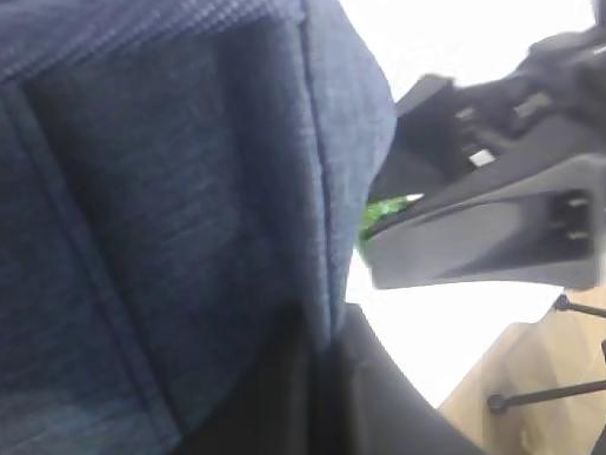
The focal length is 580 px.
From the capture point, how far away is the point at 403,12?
431mm

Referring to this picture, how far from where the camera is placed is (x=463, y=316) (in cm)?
44.4

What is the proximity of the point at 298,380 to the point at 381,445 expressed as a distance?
0.065 feet

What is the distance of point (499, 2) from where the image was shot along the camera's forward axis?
521 mm

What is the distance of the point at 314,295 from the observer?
0.103 meters

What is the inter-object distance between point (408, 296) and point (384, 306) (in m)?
0.027

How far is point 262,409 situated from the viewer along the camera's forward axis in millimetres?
81

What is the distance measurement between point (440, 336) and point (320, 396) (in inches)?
13.54

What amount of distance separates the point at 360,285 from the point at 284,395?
29.8cm

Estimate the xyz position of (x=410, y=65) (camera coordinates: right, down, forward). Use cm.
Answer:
(8.0, -12.2, 42.8)

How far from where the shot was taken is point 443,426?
3.03 inches

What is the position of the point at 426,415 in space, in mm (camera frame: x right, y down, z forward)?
(17, 25, 79)

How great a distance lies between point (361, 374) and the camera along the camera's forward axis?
3.53 inches

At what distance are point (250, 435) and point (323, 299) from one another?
33 mm

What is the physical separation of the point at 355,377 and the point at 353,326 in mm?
18

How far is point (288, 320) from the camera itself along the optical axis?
0.350ft

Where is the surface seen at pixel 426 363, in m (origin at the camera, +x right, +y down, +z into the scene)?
(0.086, 0.094, 0.407)

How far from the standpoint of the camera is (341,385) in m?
0.092
